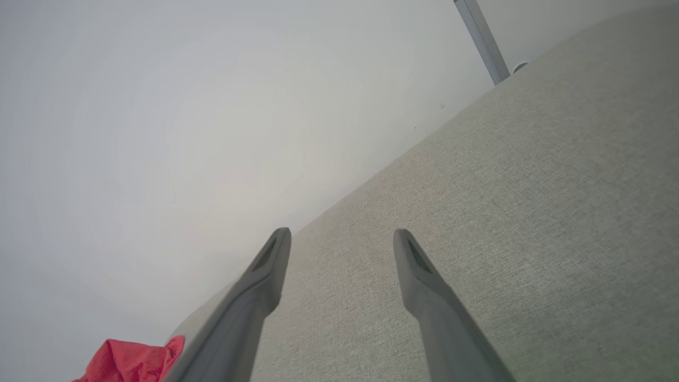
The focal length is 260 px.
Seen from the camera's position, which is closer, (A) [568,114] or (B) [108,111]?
(A) [568,114]

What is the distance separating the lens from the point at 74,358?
85.4cm

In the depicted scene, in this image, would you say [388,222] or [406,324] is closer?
[406,324]

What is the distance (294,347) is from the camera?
271mm

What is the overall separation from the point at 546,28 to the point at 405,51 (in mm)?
304

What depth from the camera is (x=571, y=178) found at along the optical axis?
195mm

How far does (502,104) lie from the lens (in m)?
0.313

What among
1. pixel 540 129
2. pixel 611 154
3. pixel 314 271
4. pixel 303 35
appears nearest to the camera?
pixel 611 154

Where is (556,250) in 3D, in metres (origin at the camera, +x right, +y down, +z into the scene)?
(0.147, 0.041, 0.171)

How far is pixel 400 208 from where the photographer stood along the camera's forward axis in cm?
30.6

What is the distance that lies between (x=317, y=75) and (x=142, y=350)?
0.595 meters

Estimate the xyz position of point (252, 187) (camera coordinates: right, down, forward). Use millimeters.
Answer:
(-197, -7, 609)

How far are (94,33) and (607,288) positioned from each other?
717 mm

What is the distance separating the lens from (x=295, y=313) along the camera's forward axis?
1.006ft

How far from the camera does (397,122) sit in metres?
0.541

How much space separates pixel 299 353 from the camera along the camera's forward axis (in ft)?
0.855

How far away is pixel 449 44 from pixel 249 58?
36.4cm

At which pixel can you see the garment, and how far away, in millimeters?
(133, 361), 448 millimeters
